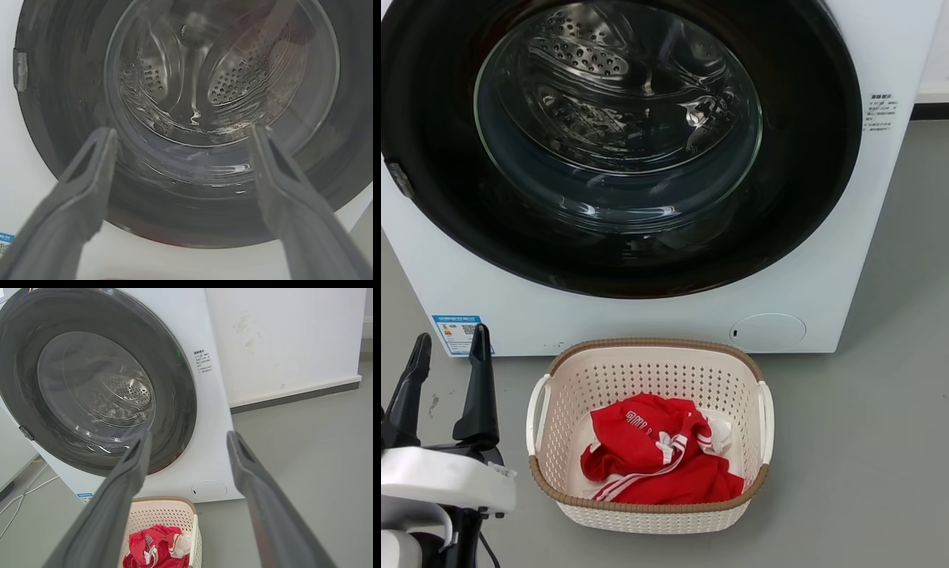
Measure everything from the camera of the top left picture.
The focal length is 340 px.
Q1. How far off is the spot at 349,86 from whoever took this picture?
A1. Approximately 42.0 cm

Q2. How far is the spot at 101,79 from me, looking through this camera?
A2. Approximately 43.0 cm

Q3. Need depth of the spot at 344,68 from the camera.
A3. Approximately 41.2 cm

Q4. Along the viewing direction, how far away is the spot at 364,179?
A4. Approximately 46.8 cm

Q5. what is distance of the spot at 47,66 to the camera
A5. Approximately 38.4 cm

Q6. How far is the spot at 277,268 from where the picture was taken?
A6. Approximately 61.9 cm

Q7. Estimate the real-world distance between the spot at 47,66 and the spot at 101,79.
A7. Approximately 6.8 cm

